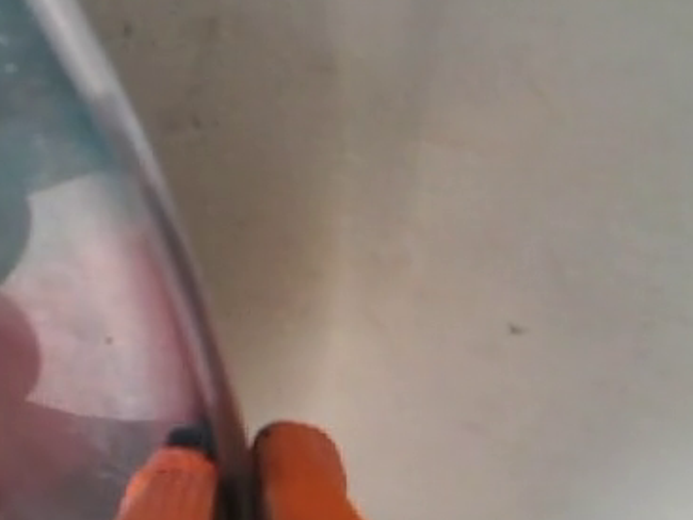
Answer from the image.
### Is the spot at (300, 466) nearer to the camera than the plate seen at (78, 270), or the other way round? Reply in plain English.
Pretty sure it's the spot at (300, 466).

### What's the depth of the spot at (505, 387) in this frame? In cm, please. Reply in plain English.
Depth: 17.2 cm.

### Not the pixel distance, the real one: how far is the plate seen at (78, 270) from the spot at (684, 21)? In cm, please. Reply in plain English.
My estimate is 8.9 cm.

